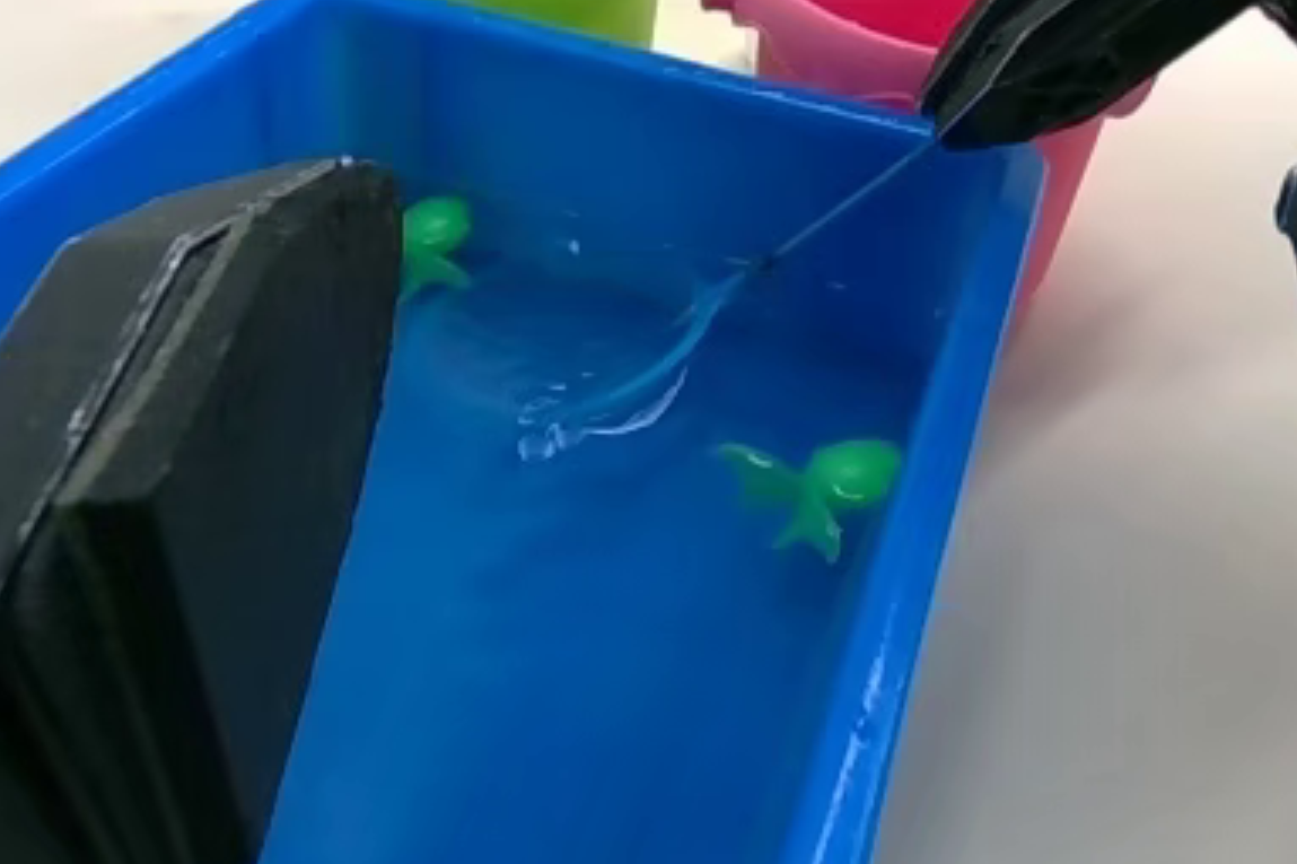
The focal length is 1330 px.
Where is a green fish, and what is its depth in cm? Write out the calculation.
Location: (438, 225)
Opposite edges: (436, 198), (436, 282)
Span in the image = 282 − 198 = 84 px
Actual span ≈ 2.2 cm
Distance = focal length × actual span / span in the image = 1330 × 2.2 / 84 = 34.8 cm
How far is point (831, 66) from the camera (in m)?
0.299
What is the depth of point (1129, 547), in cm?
29.7
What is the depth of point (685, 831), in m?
0.219
